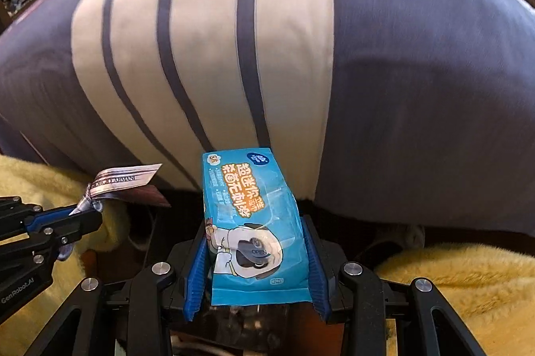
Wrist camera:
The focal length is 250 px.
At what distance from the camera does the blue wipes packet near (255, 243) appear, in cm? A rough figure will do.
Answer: 10
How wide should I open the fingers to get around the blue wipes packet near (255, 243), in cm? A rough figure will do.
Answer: 4
